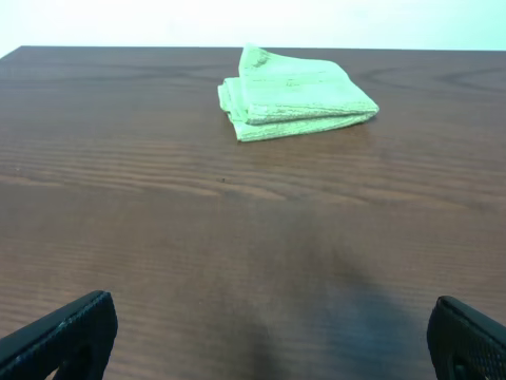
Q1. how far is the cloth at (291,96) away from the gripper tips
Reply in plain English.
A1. My estimate: 31.3 centimetres.

